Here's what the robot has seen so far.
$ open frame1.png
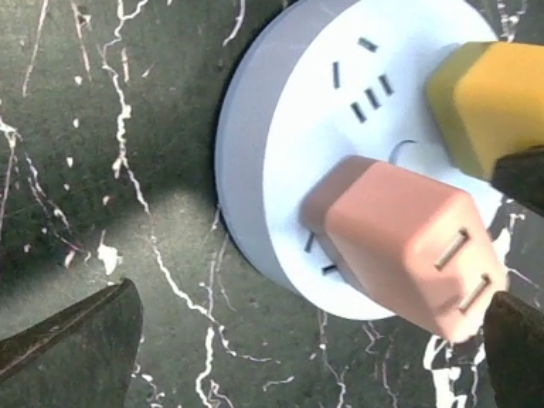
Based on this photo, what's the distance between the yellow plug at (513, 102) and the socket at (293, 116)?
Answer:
About 5.9 centimeters
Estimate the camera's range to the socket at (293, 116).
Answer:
About 16.7 centimeters
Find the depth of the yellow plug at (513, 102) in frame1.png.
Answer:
About 16.0 centimeters
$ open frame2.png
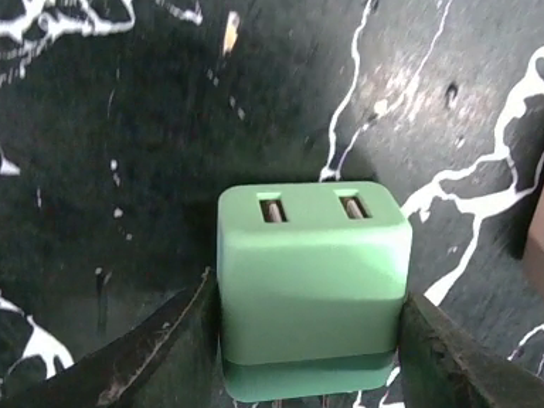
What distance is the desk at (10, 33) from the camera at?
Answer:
About 12.3 centimeters
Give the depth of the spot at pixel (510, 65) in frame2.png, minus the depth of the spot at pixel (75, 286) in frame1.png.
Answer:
-4.5 centimeters
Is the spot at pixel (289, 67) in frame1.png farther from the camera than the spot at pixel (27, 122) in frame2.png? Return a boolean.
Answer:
True
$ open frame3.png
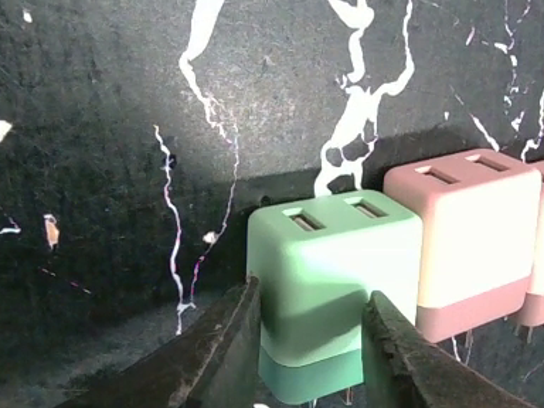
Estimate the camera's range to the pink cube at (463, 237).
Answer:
About 15.5 centimeters
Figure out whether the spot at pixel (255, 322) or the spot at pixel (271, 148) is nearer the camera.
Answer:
The spot at pixel (255, 322)
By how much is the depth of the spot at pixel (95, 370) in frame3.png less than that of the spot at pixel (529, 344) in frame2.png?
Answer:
2.7 centimeters
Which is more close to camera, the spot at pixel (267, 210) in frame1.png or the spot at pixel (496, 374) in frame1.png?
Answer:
The spot at pixel (496, 374) in frame1.png
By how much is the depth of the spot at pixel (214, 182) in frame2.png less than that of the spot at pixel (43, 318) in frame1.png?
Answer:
3.3 centimeters
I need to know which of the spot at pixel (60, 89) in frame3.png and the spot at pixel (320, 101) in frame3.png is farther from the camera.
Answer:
The spot at pixel (320, 101) in frame3.png
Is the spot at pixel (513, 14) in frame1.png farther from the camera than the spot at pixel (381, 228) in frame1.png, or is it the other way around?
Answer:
The spot at pixel (513, 14) in frame1.png
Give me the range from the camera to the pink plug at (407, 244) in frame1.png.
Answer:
About 14.2 centimeters
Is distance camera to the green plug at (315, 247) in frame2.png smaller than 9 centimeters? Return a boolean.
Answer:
False
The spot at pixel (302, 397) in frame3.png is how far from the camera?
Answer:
About 14.9 centimeters
